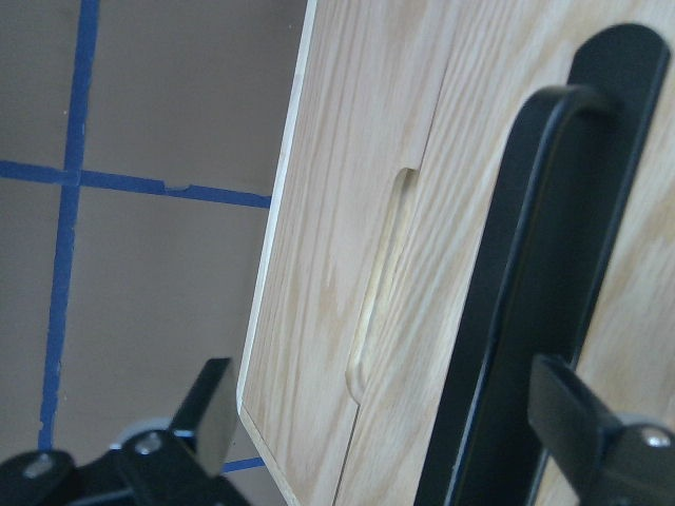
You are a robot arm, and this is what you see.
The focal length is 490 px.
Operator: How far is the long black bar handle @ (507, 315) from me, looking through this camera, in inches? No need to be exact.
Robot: 5
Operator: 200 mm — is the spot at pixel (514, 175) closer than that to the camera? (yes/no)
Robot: yes
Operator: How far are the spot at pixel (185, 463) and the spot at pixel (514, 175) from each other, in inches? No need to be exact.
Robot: 4
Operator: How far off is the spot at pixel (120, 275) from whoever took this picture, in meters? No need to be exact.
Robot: 0.33
